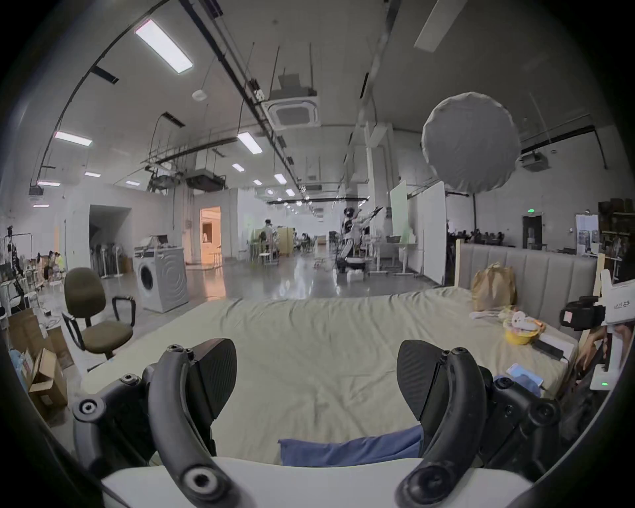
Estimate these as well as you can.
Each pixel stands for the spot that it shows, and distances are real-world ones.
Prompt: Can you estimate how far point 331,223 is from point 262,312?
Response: 6.88 m.

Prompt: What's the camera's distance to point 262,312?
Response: 1.04 m.

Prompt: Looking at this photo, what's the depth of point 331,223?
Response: 7.66 m.

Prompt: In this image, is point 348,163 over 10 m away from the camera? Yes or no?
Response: No.

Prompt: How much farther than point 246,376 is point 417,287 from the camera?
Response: 2.42 m.

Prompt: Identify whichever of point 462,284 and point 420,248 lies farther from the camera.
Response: Point 420,248.

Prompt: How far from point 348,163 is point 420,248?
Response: 5.22 m.

